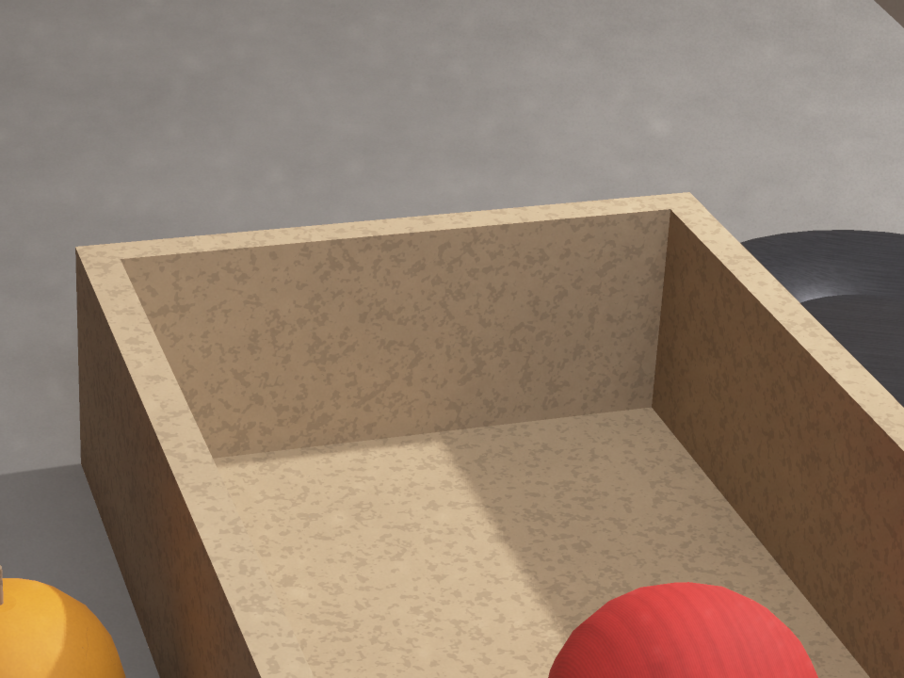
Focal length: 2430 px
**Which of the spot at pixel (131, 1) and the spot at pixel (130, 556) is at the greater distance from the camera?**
The spot at pixel (131, 1)

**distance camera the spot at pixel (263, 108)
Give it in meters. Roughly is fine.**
1.04 m

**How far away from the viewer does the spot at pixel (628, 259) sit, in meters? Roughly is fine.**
0.78 m

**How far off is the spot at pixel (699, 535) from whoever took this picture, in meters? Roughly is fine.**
0.73 m

